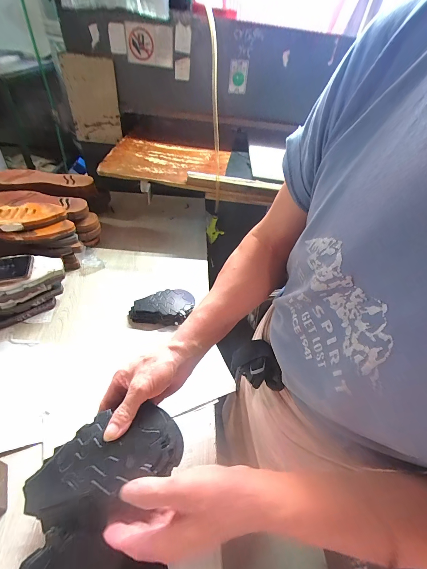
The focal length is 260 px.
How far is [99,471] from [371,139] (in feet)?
1.327

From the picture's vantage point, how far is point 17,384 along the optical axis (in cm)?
51.0

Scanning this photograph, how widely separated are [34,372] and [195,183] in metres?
0.628

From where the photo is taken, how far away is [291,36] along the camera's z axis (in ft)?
2.788

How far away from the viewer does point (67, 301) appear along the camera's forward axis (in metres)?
0.673

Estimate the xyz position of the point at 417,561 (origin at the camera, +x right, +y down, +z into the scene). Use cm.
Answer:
(16.7, 22.7, 21.2)

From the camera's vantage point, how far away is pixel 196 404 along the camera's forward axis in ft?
1.685

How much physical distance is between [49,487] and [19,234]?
566 mm

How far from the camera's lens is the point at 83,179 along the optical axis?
33.52 inches

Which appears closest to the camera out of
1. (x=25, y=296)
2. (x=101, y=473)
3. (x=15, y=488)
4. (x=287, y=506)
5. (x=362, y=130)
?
(x=362, y=130)

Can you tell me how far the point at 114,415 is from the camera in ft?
1.006

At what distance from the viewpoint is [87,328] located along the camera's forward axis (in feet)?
2.063

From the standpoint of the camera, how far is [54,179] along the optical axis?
2.662ft

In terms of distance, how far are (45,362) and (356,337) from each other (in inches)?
23.26

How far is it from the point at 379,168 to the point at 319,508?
0.952 ft

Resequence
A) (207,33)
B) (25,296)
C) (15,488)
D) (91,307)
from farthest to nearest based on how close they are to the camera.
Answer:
1. (207,33)
2. (91,307)
3. (25,296)
4. (15,488)

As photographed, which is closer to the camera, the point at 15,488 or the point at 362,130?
the point at 362,130

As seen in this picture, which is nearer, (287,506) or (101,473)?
(287,506)

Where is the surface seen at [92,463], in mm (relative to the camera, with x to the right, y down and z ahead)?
(-132, 196, 284)

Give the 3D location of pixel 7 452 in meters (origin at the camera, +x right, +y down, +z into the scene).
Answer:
(-0.345, 0.280, 0.434)

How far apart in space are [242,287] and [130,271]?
19.73 inches

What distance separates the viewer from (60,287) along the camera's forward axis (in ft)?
2.132

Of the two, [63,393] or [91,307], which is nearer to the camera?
[63,393]
